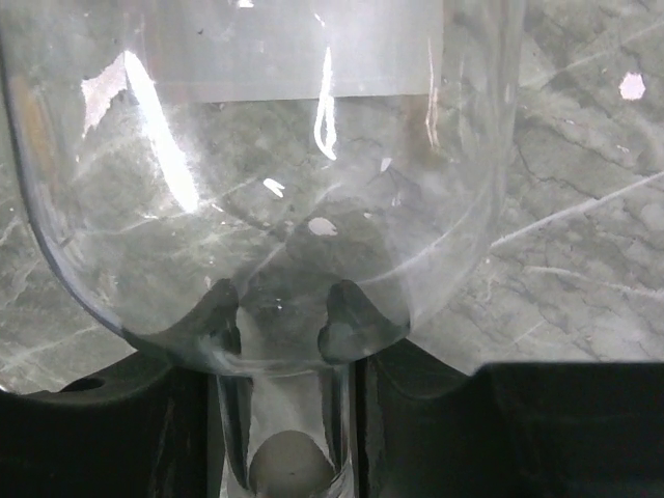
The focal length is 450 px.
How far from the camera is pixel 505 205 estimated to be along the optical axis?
0.141m

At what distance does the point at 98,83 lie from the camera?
0.415ft

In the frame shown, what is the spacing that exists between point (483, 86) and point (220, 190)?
0.080 meters

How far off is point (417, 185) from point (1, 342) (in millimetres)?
164

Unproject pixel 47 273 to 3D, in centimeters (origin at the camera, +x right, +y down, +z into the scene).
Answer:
(-10.2, 0.9, 15.5)

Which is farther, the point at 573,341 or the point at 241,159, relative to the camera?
the point at 573,341

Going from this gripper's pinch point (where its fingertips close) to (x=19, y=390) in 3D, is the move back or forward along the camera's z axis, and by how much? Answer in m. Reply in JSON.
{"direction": "forward", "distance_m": 0.022}

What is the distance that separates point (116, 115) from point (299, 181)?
0.057 meters

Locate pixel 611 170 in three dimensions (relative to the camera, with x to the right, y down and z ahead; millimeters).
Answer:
(82, -23, 136)

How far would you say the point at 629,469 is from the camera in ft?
0.102

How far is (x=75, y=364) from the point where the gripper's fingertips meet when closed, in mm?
90

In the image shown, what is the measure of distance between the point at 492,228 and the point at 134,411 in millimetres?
117

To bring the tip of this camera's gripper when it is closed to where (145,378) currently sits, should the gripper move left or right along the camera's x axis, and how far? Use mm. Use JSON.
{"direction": "left", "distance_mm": 18}

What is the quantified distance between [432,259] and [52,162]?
12.2 cm

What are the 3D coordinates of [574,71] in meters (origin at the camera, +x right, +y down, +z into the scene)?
(0.068, -0.050, 0.129)

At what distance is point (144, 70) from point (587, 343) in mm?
163

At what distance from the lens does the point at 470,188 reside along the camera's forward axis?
136mm

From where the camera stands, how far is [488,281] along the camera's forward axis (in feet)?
0.487

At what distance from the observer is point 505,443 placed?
33 mm

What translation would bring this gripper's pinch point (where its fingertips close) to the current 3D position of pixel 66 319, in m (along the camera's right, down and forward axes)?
(-0.084, 0.008, 0.011)

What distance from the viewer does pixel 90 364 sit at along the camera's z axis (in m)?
0.165

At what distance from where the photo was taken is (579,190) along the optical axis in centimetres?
13.9

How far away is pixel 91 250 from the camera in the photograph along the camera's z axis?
0.138 metres

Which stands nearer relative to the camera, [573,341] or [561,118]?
[561,118]
